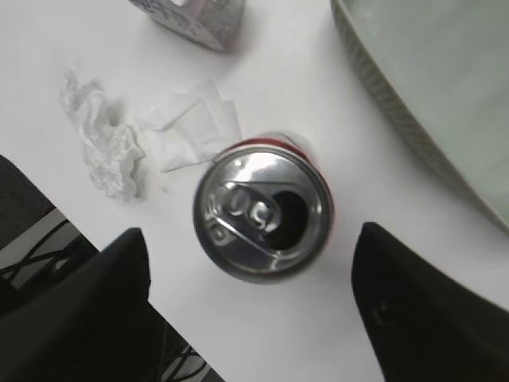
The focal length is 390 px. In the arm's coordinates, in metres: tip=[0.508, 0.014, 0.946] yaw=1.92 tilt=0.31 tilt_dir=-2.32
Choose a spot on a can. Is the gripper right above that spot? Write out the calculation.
Can: at (264, 207)
Where the gripper would land: (261, 232)
Gap right in the image ≈ 0.002 m
Gap up in the image ≈ 0.010 m
Image right, in the arm's axes = (cos(yaw), sin(yaw)) = (cos(1.92), sin(1.92)) = (-0.342, 0.940)
Image up, in the arm's axes = (-sin(yaw), cos(yaw)) = (-0.940, -0.342)
Move = gap right · image right + gap up · image up = 0.002 · (-0.342, 0.940) + 0.010 · (-0.940, -0.342) = (-0.010, -0.002) m
Target = tip + move = (0.508, 0.014) + (-0.010, -0.002) = (0.498, 0.012) m
Length of the move = √((-0.010)² + (-0.002)²) = 0.010 m
Lined up (within 0.02 m)? 0.010 < 0.02, so yes
